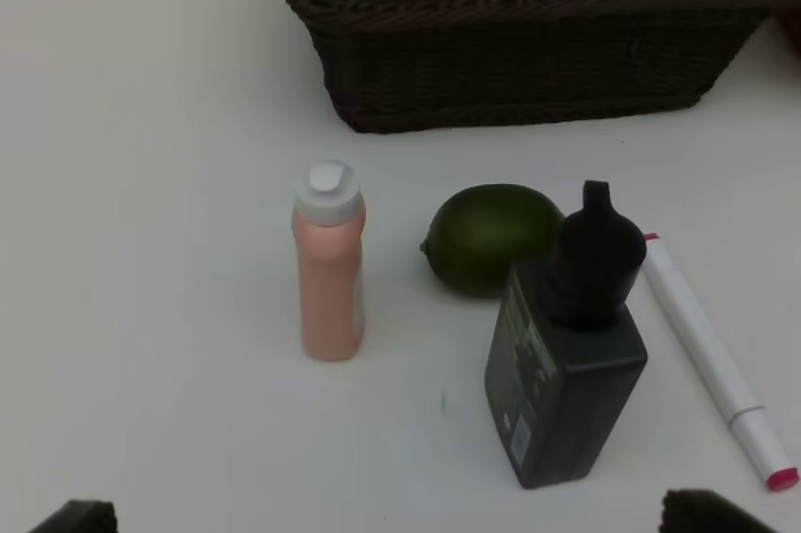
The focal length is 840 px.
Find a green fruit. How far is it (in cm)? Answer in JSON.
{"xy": [488, 226], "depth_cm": 43.2}
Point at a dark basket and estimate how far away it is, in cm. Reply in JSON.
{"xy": [420, 56], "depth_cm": 48.3}
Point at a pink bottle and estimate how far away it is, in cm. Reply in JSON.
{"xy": [327, 212], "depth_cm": 35.2}
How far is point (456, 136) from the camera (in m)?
0.54
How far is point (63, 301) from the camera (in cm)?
45.9
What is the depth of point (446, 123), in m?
0.54
